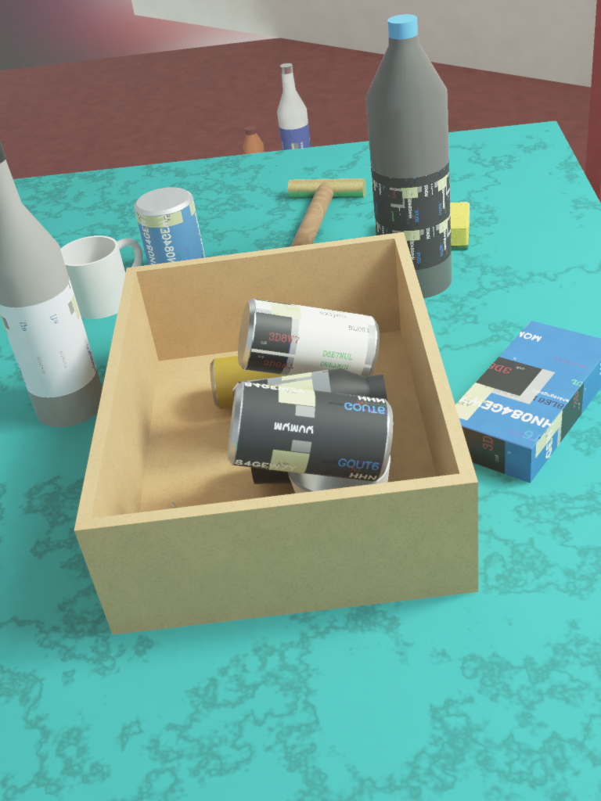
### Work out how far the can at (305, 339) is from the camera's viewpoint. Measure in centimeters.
85.4

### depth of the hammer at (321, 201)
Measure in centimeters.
131.7

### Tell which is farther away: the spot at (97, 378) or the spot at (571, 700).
spot at (97, 378)

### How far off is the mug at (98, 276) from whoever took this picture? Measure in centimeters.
115.0

